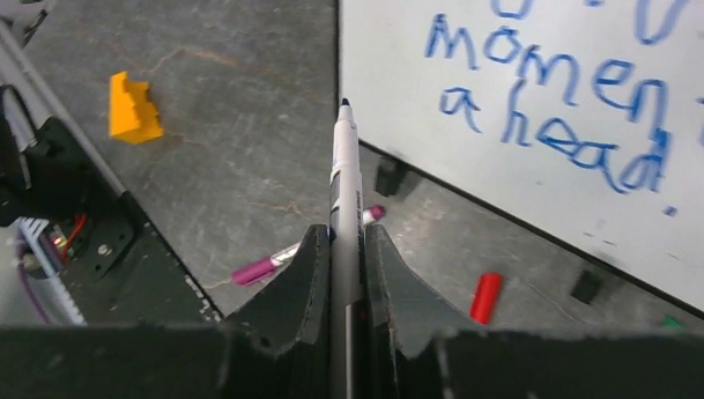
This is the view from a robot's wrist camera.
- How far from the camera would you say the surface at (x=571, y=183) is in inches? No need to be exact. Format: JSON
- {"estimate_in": 11}
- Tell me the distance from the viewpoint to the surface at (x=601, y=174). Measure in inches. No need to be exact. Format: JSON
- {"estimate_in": 11}
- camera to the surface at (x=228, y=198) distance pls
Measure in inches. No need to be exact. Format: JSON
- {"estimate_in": 18}
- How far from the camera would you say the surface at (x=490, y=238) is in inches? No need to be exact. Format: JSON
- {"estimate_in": 14}
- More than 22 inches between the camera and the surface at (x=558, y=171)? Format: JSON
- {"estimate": false}
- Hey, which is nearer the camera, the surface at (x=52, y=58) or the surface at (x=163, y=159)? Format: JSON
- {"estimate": "surface at (x=163, y=159)"}
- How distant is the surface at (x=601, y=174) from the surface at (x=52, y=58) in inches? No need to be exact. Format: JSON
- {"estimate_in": 24}
